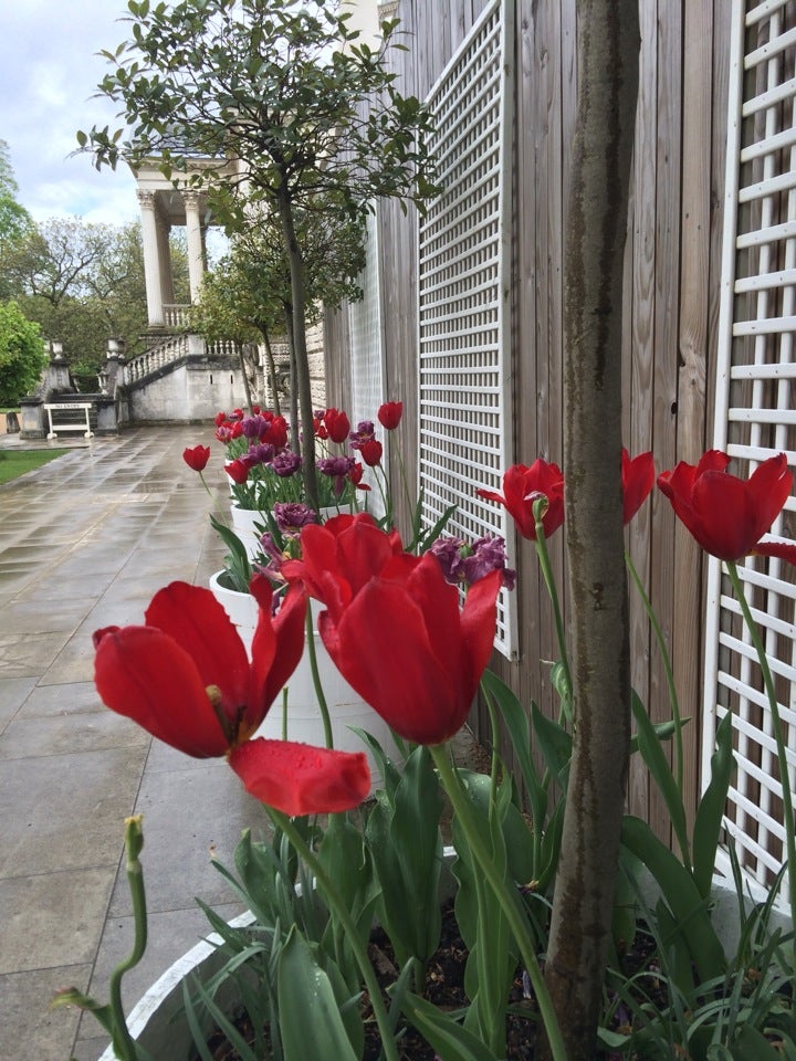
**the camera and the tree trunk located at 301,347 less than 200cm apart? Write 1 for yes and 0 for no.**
0

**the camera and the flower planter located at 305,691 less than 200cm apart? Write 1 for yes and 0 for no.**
0

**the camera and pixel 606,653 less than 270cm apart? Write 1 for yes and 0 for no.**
1

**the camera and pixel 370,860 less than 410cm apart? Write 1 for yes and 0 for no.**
1

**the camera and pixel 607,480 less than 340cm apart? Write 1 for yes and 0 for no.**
1

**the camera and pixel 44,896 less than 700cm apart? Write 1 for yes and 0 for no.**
1

